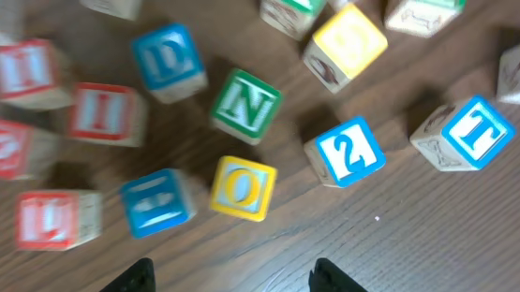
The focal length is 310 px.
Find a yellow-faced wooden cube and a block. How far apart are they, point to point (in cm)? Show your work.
Yellow-faced wooden cube: pixel (348, 43), depth: about 16.4 cm
Block: pixel (165, 51), depth: about 16.4 cm
Difference across the image: about 9.9 cm
Depth difference = 16.4 - 16.4 = 0.0 cm
Distance = sqrt(difference across the image^2 + depth difference^2) = sqrt(9.9^2 + 0.0^2) = 9.9 cm
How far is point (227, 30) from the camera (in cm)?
19.5
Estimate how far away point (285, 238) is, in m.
0.190
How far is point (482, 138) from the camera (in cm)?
16.2
